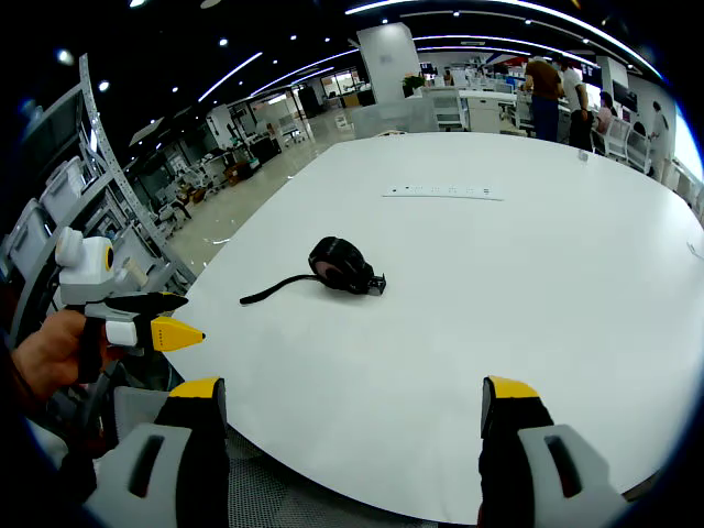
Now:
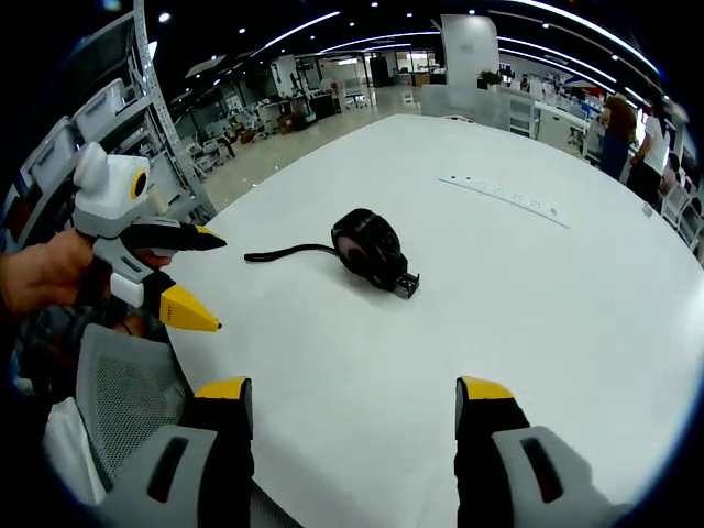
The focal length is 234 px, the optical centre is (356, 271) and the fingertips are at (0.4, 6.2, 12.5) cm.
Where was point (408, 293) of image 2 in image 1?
[379, 291]
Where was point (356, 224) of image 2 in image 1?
[327, 249]
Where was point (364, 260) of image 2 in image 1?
[339, 275]
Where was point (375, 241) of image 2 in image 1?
[344, 258]
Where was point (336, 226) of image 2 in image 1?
[311, 255]
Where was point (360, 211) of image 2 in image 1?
[326, 239]
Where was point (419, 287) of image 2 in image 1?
[387, 284]
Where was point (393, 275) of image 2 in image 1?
[364, 280]
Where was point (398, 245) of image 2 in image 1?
[361, 256]
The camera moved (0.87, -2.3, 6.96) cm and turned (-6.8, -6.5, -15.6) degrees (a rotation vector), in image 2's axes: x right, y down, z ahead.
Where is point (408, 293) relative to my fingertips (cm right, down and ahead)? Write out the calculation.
In image 1: (379, 291)
Lens distortion: small
Corrected for the turn = (379, 291) rotated by (6.8, 6.5, 15.6) degrees = (403, 273)
Shift in y = 273 - 293 = -20 px
Pixels from centre = 273 - 271 = 2 px
Depth = (focal length × move down - pixels from centre × move ahead) / shift = (234 × (-2.3) - 2 × 6.96) / (-20) = (-538.2 - 13.92) / (-20) = -552.12 / (-20) = 27.6 cm
Right of the camera ≈ 6.3 cm
Down from the camera ≈ 2.7 cm
From the fingertips = (right, down, depth) - fingertips = (6.3, 2.7, 27.6) - (0.4, 6.2, 12.5) = (5.9, -3.5, 15.1) cm
Between the fingers? no
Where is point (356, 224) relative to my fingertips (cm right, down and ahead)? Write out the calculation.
In image 1: (327, 249)
Lens distortion: small
Corrected for the turn = (327, 249) rotated by (6.8, 6.5, 15.6) degrees = (364, 218)
Shift in x = 364 - 356 = 8 px, too small to triangulate
Depth by eye ≈ 24.8 cm
Right of the camera = (x - centre x) × depth / focal length = (356 - 356) × 24.8 / 234 = 0.0 cm
Down from the camera = (y - centre y) × depth / focal length = (224 - 271) × 24.8 / 234 = -5.0 cm
From the fingertips = (right, down, depth) - fingertips = (0.0, -5.0, 24.8) - (0.4, 6.2, 12.5) = (-0.4, -11.2, 12.3) cm
Between the fingers? no
